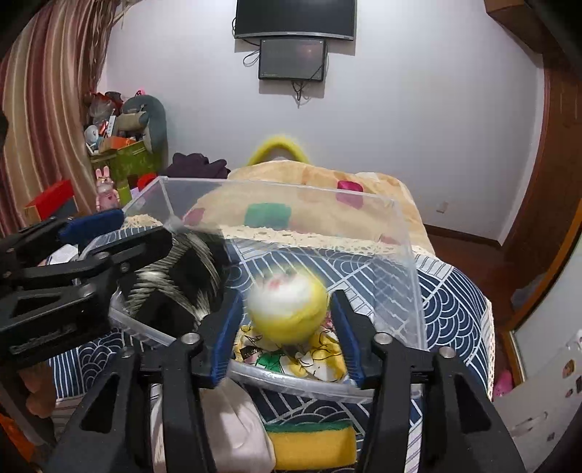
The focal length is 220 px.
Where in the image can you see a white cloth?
(236, 429)

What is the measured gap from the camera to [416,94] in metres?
1.01

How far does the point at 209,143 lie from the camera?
146.8 cm

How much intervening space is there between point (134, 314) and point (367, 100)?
4.915 feet

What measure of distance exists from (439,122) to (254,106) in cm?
124.8

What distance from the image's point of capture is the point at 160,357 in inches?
2.62

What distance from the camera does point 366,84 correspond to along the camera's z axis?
106.4cm

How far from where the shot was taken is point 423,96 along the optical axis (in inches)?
39.60

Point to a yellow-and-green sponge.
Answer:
(312, 441)

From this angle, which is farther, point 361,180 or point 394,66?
point 394,66

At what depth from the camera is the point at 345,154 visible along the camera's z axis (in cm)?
137.4

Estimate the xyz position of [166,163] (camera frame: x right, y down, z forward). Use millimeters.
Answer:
(-970, -641, 1582)

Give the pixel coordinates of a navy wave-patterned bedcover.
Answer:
[454,302]

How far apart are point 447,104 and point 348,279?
1.58m

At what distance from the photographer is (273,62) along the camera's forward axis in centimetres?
102.3

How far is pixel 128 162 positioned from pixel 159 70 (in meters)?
0.76

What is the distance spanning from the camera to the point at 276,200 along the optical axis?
0.697 ft

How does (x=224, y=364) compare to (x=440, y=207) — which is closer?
(x=224, y=364)

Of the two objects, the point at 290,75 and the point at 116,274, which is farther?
the point at 290,75

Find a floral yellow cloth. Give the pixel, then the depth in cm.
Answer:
[291,358], 13.9 cm

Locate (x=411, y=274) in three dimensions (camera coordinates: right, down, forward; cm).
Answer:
(7.8, 2.0, 12.3)
